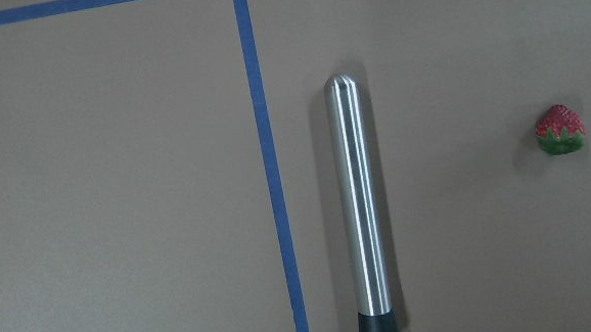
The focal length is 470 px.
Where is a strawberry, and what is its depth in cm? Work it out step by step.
Position in the image: (558, 129)
Endpoints: (560, 104), (560, 153)
Span in pixels = 153 - 104 = 49 px
True span ≈ 3.7 cm
Depth = focal length * true span / span in pixels = 470 * 3.7 / 49 = 35.5 cm
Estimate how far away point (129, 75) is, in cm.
34.2
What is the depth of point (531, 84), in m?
0.355
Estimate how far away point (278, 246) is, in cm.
35.6
